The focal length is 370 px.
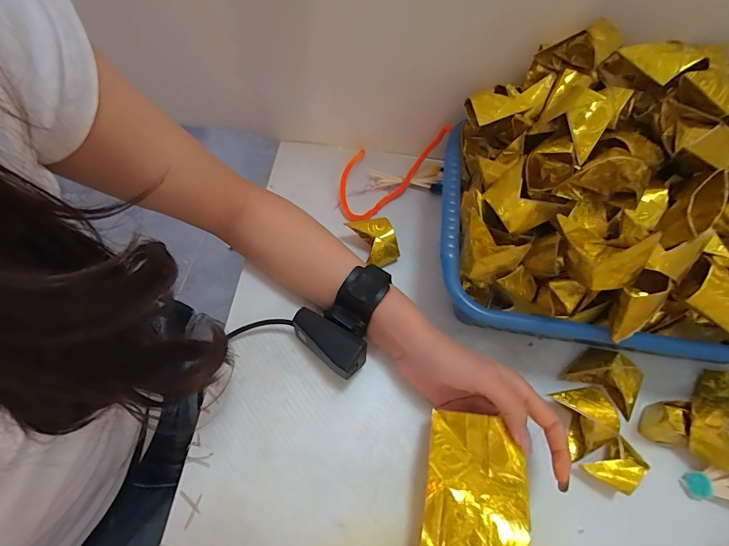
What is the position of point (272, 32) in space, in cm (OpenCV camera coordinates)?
(-10.2, -26.7, 41.6)

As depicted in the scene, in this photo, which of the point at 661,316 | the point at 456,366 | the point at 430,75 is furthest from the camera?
the point at 430,75

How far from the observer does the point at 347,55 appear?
0.391 metres

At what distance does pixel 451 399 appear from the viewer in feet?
1.051

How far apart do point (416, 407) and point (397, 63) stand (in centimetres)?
32.9

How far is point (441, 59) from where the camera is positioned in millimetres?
338

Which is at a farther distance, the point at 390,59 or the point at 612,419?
the point at 390,59

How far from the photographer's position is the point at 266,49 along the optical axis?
439 mm

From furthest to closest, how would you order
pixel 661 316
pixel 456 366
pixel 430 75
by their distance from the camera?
1. pixel 430 75
2. pixel 661 316
3. pixel 456 366

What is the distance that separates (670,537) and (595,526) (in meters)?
0.060

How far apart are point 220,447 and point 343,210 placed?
0.870 feet

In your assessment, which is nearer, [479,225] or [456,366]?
[456,366]

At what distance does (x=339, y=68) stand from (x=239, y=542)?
1.493ft

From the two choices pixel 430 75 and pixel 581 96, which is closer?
pixel 581 96

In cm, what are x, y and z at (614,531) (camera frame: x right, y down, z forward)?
(20.0, 20.7, 30.0)

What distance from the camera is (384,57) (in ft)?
1.213

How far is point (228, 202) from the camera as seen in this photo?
329mm

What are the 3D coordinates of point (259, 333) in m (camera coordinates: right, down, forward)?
(-0.101, 0.059, 0.361)

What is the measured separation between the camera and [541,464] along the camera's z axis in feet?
1.049

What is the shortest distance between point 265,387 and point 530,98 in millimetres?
349

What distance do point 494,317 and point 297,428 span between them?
0.191 metres

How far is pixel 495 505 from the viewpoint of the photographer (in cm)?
25.9

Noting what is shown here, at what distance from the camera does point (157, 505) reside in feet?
1.419
